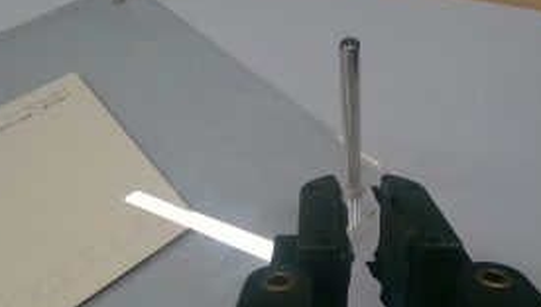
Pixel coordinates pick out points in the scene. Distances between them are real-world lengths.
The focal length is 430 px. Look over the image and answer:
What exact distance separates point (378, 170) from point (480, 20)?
126 millimetres

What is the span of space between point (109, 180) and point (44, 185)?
0.029 m

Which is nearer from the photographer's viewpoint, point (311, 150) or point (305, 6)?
point (311, 150)

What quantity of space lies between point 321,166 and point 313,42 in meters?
0.091

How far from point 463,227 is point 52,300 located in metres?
0.153

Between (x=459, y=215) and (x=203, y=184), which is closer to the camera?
(x=459, y=215)

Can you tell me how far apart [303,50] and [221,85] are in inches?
1.99

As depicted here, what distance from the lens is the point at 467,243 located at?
148mm

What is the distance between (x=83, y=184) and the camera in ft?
0.643

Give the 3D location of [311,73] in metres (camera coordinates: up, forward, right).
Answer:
(0.041, 0.226, 0.022)

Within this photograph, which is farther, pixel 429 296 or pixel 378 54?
pixel 378 54

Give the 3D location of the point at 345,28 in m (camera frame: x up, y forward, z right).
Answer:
(0.072, 0.250, 0.044)

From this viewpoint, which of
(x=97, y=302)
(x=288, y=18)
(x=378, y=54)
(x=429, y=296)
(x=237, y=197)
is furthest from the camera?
(x=288, y=18)

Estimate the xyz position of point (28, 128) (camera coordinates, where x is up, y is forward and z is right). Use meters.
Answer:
(0.012, 0.227, -0.118)

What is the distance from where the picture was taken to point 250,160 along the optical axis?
0.191 m

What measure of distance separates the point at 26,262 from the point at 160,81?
110mm

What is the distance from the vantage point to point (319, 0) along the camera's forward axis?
273 millimetres

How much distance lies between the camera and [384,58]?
0.227 meters

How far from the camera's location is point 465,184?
0.166m

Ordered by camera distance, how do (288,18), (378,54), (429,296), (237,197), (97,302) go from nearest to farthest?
(429,296) < (97,302) < (237,197) < (378,54) < (288,18)

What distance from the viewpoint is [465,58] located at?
0.713 ft

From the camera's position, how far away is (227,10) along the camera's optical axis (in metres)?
0.280

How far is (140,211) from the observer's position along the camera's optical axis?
0.181 metres
